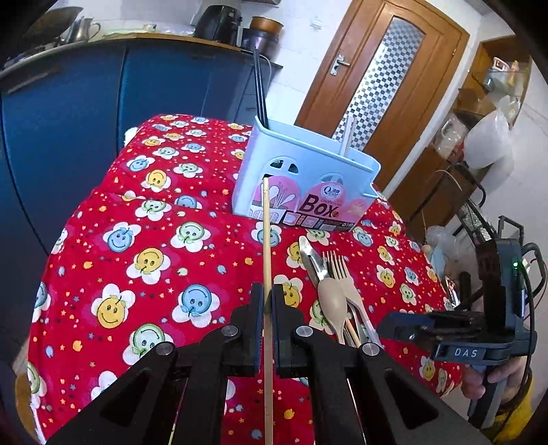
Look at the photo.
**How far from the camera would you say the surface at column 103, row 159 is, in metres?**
0.496 m.

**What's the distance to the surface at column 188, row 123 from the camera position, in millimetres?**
392 mm.

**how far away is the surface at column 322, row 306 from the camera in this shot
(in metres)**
0.195 m.

